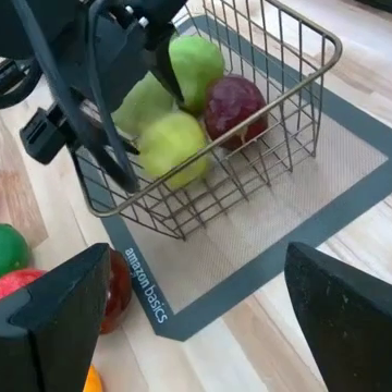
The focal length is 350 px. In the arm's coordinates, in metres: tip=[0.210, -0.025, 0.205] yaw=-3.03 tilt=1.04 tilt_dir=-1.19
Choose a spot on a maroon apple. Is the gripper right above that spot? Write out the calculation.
Maroon apple: pixel (233, 104)
Spot straight below the gripper: (301, 374)
Error right in the picture ≈ -0.006 m
Error up in the picture ≈ 0.233 m
Picture right, in the arm's axes = (cos(yaw), sin(yaw)) = (cos(-3.03), sin(-3.03)) = (-0.994, -0.111)
Picture up, in the arm's axes = (-sin(yaw), cos(yaw)) = (0.111, -0.994)
Move = error right * picture right + error up * picture up = -0.006 * (-0.994, -0.111) + 0.233 * (0.111, -0.994) = (0.032, -0.231) m
Goal = tip + move = (0.210, -0.025) + (0.032, -0.231) = (0.242, -0.256) m
Length of the move = sqrt(0.032^2 + (-0.231)^2) = 0.233 m
Lined up (within 0.02 m)? 0.233 >= 0.02, so no
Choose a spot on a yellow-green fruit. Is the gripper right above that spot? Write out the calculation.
Yellow-green fruit: pixel (168, 147)
Spot straight below the gripper: (301, 374)
Error right in the picture ≈ -0.075 m
Error up in the picture ≈ 0.197 m
Picture right, in the arm's axes = (cos(yaw), sin(yaw)) = (cos(-3.03), sin(-3.03)) = (-0.994, -0.111)
Picture up, in the arm's axes = (-sin(yaw), cos(yaw)) = (0.111, -0.994)
Move = error right * picture right + error up * picture up = -0.075 * (-0.994, -0.111) + 0.197 * (0.111, -0.994) = (0.096, -0.187) m
Goal = tip + move = (0.210, -0.025) + (0.096, -0.187) = (0.306, -0.212) m
Length of the move = sqrt(0.096^2 + (-0.187)^2) = 0.210 m
Lined up (within 0.02 m)? 0.210 >= 0.02, so no
